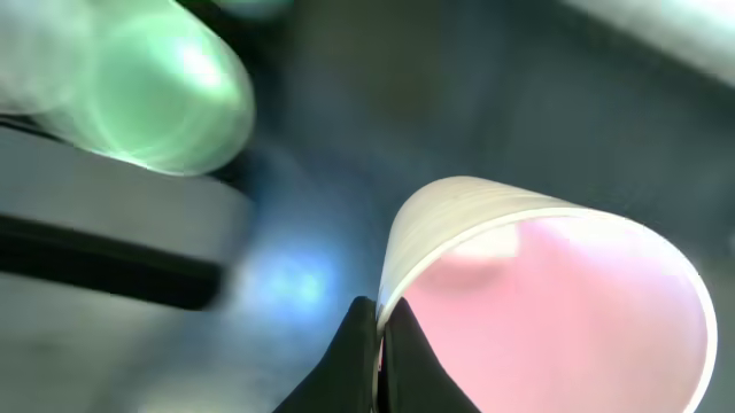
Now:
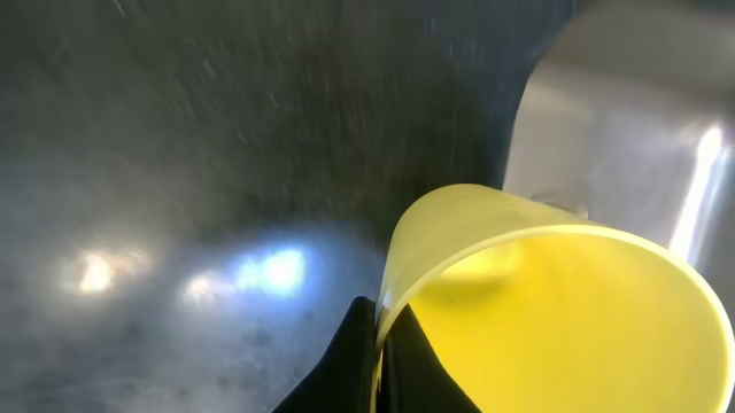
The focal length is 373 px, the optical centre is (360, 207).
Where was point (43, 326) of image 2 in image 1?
[272, 362]
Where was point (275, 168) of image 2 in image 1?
hidden
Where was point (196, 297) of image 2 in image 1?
hidden
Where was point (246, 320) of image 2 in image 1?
hidden
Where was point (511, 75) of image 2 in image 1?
hidden
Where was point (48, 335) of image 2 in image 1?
[273, 366]
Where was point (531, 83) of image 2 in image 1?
hidden
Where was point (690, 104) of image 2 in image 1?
hidden
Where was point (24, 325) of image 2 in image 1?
[266, 360]
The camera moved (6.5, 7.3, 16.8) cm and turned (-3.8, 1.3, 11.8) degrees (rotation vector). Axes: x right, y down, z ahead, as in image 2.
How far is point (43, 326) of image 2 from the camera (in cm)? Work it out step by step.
Same point in image 1: (272, 362)
Lens distortion: small
With the camera's turn undone = (272, 362) rotated by (3.8, -1.3, -11.8) degrees = (296, 350)
Disparity in x = 296 − 43 = 253 px
Pixels from centre = 296 − 360 = -64 px
Depth = (focal length × move right − pixels from centre × move ahead) ÷ disparity = (373 × 6.5 − (-64) × 16.8) ÷ 253 = (2424.5 − (-1075.2)) ÷ 253 = 3499.7 ÷ 253 = 13.8 cm
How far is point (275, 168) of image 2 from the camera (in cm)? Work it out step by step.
Same point in image 1: hidden, so can't triangulate
Depth ≈ 14.8 cm
